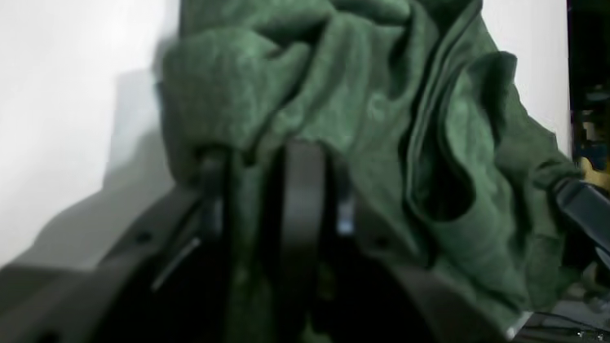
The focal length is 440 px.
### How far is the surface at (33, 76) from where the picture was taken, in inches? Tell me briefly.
The surface at (33, 76) lies at roughly 4.2 in from the camera.

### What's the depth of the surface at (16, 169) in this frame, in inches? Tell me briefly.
In camera coordinates, the surface at (16, 169) has a depth of 4.0 in.

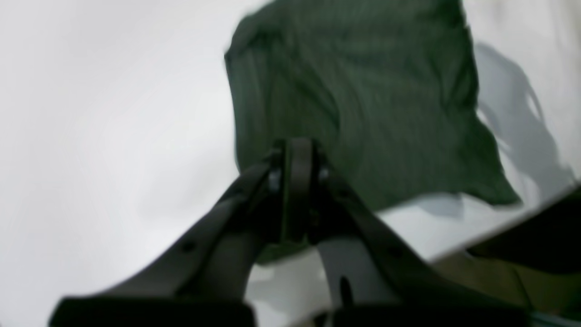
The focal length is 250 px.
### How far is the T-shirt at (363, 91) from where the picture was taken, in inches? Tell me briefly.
The T-shirt at (363, 91) lies at roughly 8.8 in from the camera.

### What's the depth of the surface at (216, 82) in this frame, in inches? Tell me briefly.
In camera coordinates, the surface at (216, 82) has a depth of 7.3 in.

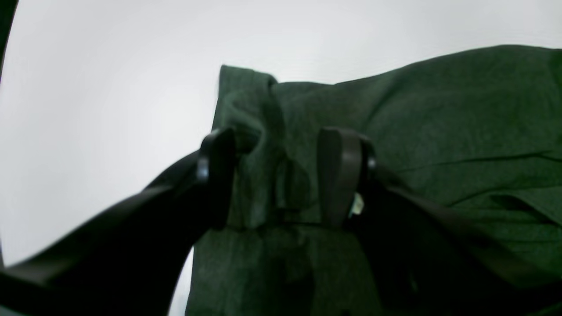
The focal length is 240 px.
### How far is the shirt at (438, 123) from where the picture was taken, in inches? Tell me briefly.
The shirt at (438, 123) lies at roughly 5.9 in from the camera.

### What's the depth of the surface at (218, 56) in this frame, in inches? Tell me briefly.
In camera coordinates, the surface at (218, 56) has a depth of 6.4 in.

